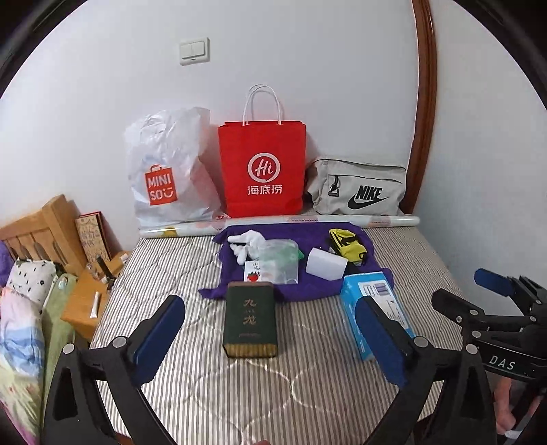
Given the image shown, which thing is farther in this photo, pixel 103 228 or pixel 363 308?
pixel 103 228

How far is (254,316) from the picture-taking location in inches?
11.83

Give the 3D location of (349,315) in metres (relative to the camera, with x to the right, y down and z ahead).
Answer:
(0.147, 0.144, 0.353)

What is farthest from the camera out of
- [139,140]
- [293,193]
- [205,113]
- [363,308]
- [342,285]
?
[293,193]

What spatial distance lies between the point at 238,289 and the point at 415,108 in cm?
86.2

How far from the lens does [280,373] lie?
281 mm

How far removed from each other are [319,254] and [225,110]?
0.481 m

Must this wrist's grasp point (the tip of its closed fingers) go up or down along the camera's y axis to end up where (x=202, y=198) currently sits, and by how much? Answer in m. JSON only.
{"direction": "up", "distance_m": 0.138}

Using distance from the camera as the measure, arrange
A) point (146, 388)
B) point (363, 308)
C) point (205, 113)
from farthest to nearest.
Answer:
point (205, 113) → point (146, 388) → point (363, 308)

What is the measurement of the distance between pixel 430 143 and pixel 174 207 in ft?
2.987

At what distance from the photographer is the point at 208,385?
0.259 m

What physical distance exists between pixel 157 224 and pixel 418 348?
0.607 m

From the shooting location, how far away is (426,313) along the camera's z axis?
0.347 meters

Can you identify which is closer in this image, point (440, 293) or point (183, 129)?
point (440, 293)

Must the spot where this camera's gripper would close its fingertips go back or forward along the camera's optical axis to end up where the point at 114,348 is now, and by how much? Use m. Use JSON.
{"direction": "back", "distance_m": 0.072}

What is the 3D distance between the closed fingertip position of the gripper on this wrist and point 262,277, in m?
0.287

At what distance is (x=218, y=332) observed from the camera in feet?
1.118

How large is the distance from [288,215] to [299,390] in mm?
430

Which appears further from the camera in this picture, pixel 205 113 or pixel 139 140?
pixel 205 113

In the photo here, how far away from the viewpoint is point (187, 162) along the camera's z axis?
1.516 ft

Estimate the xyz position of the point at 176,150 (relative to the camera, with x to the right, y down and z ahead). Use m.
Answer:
(-0.229, -0.215, 0.450)

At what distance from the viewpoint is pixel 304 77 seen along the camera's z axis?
0.486 metres

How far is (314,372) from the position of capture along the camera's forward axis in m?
0.280

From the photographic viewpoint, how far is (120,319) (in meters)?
0.334

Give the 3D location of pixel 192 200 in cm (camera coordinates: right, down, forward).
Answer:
(-20.0, -9.7, 51.2)

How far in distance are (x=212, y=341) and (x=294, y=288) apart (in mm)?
178

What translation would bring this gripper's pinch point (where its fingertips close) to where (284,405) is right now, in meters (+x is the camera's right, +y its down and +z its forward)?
(0.022, 0.213, 0.107)
